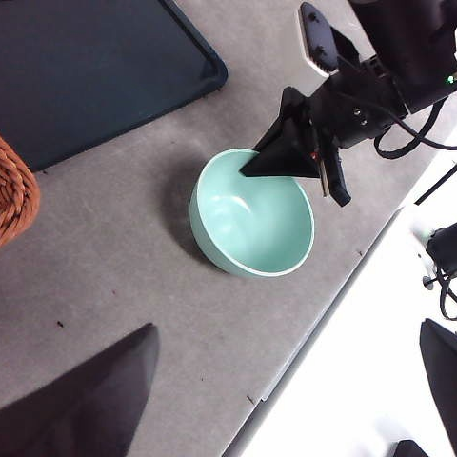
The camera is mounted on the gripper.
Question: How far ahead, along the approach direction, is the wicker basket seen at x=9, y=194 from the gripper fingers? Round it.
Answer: 0.15 metres

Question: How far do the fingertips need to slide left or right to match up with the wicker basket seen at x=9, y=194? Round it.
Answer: Left by 0.18 metres

